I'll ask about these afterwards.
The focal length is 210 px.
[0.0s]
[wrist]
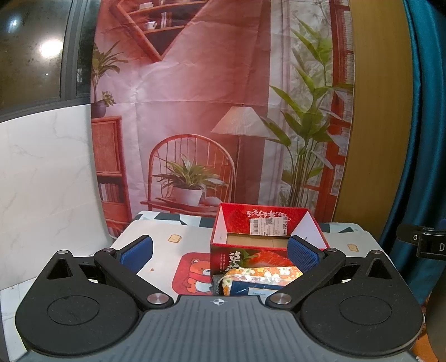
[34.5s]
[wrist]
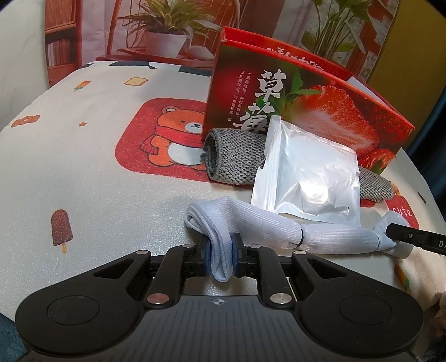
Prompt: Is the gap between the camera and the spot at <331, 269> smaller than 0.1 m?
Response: Yep.

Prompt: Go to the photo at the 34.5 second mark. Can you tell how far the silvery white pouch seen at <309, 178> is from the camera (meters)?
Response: Approximately 0.207 m.

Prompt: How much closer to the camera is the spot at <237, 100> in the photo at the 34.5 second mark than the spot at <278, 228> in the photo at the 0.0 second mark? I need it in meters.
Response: 0.478 m.

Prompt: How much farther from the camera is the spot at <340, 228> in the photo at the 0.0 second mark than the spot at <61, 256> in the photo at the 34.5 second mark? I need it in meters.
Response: 0.647 m.

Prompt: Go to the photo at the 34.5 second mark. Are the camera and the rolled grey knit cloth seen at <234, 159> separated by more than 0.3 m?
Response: Nope.

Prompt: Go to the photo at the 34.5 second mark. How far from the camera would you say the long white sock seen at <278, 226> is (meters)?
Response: Approximately 0.150 m.

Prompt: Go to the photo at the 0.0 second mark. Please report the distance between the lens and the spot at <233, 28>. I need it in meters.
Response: Approximately 0.664 m.

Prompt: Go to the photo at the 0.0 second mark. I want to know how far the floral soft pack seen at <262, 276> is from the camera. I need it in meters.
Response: Approximately 0.428 m.

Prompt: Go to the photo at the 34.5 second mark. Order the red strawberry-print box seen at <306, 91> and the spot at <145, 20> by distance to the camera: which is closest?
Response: The red strawberry-print box seen at <306, 91>.

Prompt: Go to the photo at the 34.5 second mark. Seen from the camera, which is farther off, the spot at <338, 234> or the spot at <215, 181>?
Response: The spot at <215, 181>.

